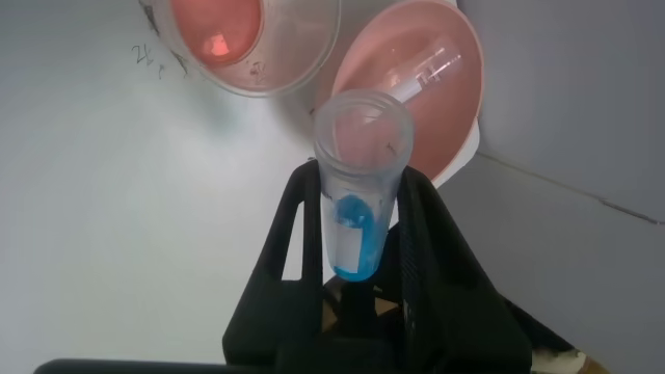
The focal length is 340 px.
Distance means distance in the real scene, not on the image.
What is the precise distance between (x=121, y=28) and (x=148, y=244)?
0.158 metres

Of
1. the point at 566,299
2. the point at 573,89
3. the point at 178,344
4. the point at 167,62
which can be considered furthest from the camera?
the point at 566,299

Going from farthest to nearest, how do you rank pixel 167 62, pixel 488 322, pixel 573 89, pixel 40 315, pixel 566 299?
1. pixel 566 299
2. pixel 573 89
3. pixel 40 315
4. pixel 167 62
5. pixel 488 322

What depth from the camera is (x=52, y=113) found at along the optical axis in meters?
0.208

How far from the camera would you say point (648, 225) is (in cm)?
31.1

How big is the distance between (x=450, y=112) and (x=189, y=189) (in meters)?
0.235

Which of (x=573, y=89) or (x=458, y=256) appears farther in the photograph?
(x=573, y=89)

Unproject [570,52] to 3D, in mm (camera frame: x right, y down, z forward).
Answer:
(196, -112, 271)

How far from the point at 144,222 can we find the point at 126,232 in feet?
0.048

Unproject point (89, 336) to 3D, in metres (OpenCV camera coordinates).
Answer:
(-0.199, 0.120, 0.276)

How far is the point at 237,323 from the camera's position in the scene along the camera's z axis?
7.1 centimetres

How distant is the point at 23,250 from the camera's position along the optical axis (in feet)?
0.751

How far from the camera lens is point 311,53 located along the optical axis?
0.178 m

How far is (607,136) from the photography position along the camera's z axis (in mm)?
291

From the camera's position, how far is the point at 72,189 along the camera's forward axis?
0.229 m

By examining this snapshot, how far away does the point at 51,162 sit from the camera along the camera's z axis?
8.55 inches

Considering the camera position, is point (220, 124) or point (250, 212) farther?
point (250, 212)

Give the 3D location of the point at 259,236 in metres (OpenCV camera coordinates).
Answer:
(-0.067, 0.043, 0.320)

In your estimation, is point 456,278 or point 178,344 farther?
point 178,344

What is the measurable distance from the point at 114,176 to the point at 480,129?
391 millimetres

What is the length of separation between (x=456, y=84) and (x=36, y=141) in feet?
1.023

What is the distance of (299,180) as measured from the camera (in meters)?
0.119

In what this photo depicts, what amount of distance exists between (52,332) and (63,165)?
140 mm
